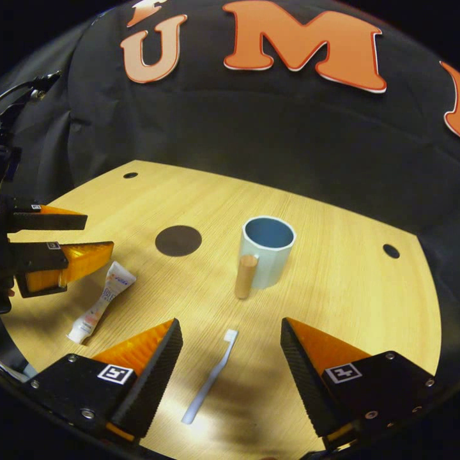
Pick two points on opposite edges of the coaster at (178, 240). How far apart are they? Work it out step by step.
True size: about 9.3 cm
Opposite edges: (155, 240), (201, 240)
Size in pixels = 201 - 155 = 46 px
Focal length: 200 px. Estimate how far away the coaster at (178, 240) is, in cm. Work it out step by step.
Distance = focal length * true size / size in pixels = 200 * 9.3 / 46 = 40.4 cm
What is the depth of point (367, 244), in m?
0.408
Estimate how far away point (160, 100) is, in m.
0.457
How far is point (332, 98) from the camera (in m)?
0.291
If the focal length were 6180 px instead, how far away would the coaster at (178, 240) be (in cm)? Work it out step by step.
Distance = focal length * true size / size in pixels = 6180 * 9.3 / 46 = 1249.4 cm
